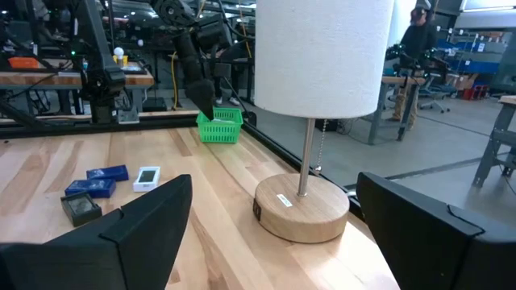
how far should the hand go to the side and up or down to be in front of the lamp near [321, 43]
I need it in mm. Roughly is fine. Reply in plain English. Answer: The planar move that aligns the end effector with the lamp near [321, 43] is 53 millimeters right and 59 millimeters up.
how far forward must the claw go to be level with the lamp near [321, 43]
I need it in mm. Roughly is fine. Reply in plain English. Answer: In the pointing direction, the distance still to close between the jaws and the lamp near [321, 43] is 177 millimeters.
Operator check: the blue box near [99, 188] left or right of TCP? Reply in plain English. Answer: In this image, the blue box near [99, 188] sits on the gripper's left.
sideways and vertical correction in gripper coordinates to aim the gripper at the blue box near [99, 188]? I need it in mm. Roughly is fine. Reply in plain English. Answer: In the gripper's frame, pointing the fingers straight at the blue box near [99, 188] calls for a shift of 251 millimeters left and 148 millimeters down.
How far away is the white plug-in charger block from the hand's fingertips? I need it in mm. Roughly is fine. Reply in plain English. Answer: The gap between the jaw tips and the white plug-in charger block is about 371 millimeters.
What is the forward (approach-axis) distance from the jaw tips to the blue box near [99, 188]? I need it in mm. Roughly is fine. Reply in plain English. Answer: Along where the gripper points, the separation between its tips and the blue box near [99, 188] is 256 millimeters.
